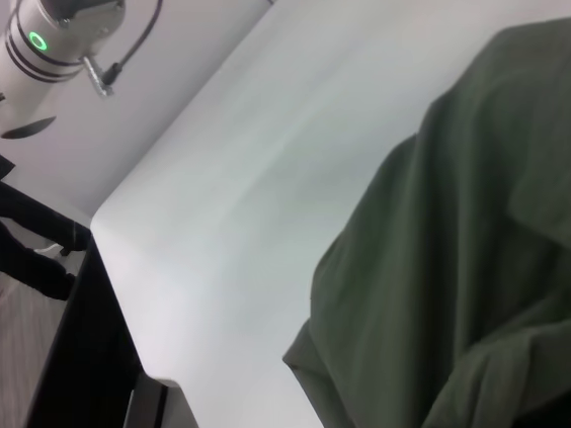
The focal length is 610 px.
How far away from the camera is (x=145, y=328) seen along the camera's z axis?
22.24 inches

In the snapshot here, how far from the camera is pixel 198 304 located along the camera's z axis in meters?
0.519

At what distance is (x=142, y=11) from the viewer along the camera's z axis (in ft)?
2.724

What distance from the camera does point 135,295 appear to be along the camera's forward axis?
619 mm

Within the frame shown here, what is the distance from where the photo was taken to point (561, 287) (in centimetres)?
27.6

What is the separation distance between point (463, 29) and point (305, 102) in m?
0.169

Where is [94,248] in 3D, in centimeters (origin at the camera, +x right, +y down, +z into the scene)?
(-24.9, 4.5, 80.8)

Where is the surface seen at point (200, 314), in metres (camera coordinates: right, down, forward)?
(-0.070, 0.083, 0.510)

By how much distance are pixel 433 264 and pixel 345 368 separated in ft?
0.238

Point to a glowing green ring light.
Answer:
(38, 41)

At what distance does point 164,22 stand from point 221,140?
247 millimetres

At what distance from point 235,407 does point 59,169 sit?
1.827 ft

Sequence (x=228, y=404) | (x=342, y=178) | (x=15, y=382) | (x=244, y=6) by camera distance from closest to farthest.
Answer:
(x=228, y=404) < (x=342, y=178) < (x=244, y=6) < (x=15, y=382)

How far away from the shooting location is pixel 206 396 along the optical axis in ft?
1.448

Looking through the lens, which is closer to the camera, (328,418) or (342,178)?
(328,418)

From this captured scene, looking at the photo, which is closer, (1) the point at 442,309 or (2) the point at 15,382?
(1) the point at 442,309

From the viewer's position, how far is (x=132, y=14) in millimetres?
826

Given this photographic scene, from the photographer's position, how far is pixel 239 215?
0.561 m
